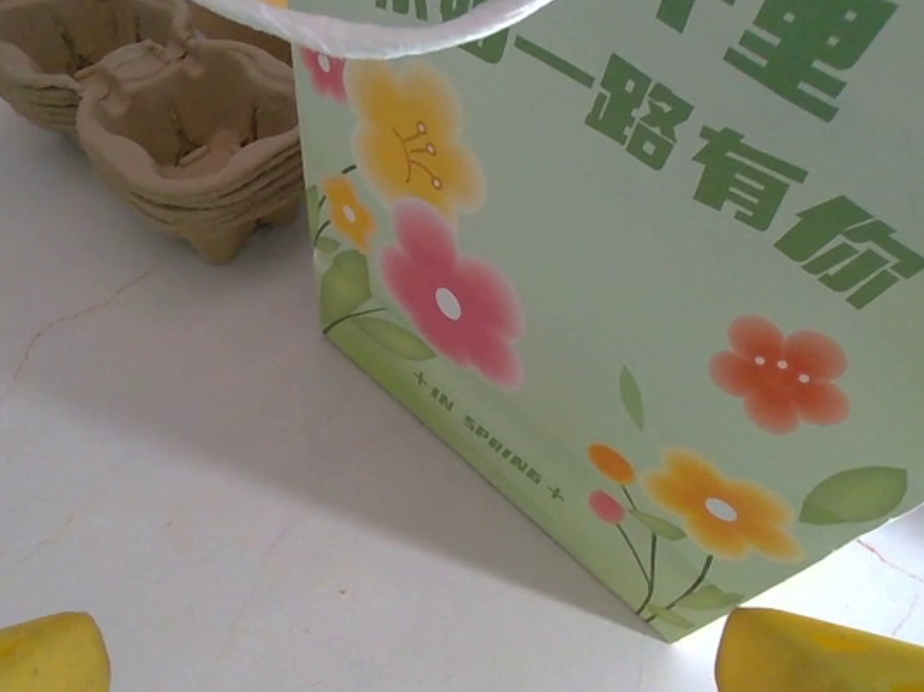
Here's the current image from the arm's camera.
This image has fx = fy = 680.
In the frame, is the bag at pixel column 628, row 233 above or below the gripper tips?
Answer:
Above.
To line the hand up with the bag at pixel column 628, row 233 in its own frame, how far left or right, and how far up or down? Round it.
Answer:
5 centimeters right; 4 centimeters up.
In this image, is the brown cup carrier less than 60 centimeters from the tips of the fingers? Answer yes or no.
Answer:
Yes.
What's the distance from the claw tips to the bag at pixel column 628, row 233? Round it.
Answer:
~11 centimeters.
